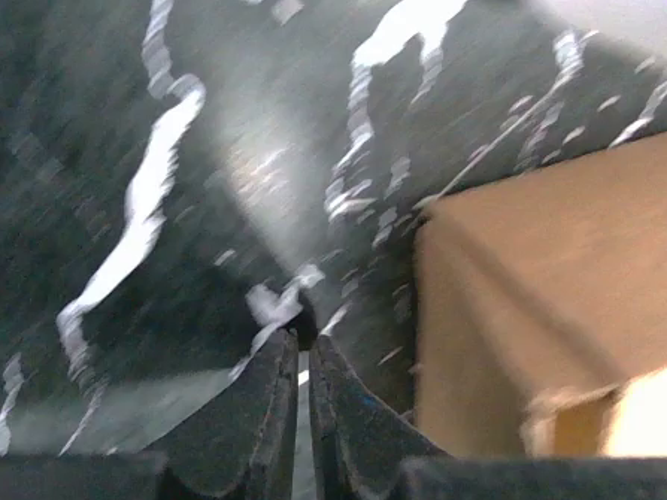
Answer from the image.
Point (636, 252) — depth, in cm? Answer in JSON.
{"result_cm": 12.6}
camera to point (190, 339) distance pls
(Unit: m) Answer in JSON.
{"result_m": 0.138}
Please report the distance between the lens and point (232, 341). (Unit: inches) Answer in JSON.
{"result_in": 5.6}
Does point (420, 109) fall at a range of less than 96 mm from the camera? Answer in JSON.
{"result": false}
